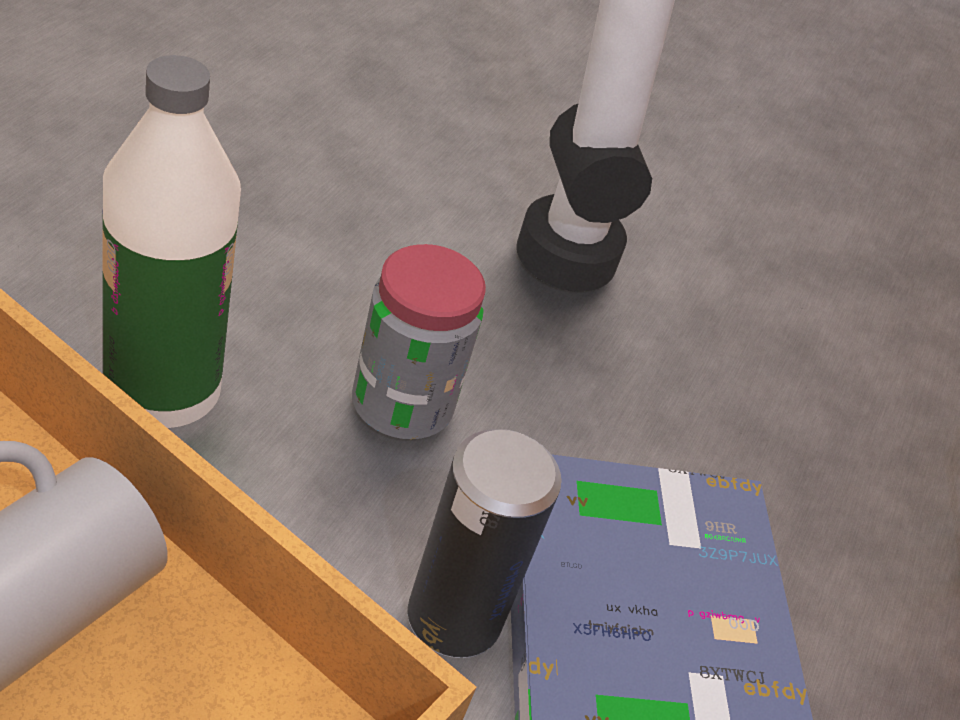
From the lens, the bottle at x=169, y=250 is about 638 mm away.
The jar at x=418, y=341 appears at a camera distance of 703 mm.
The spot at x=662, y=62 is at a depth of 1149 mm.
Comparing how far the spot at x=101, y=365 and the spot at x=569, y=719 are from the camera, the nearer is the spot at x=569, y=719.
